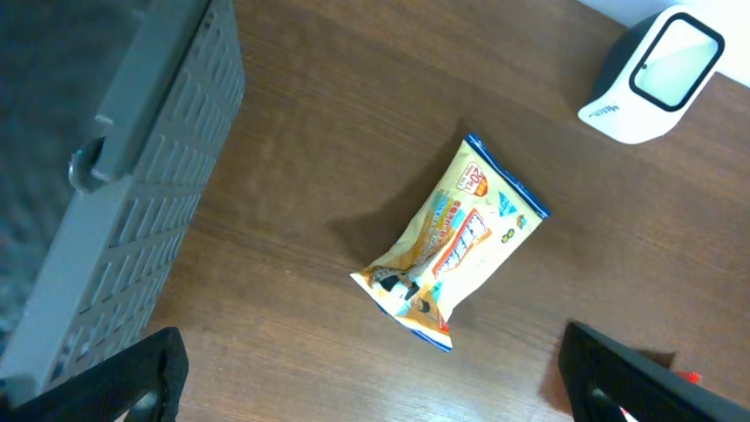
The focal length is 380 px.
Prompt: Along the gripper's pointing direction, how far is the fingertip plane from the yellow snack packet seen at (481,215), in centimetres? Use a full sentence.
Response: Only counting the approach direction, the yellow snack packet is forward of the fingertip plane by 30.0 cm.

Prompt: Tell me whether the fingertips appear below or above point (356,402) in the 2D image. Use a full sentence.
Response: In the 2D image, the fingertips are above point (356,402).

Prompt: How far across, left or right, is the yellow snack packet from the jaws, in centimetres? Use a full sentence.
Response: The lateral shift required before the jaws line up with the yellow snack packet is 11.3 cm to the right.

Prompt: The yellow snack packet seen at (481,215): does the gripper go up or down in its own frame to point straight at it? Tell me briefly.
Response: You'd move down.

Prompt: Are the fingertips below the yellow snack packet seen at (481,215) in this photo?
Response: Yes.

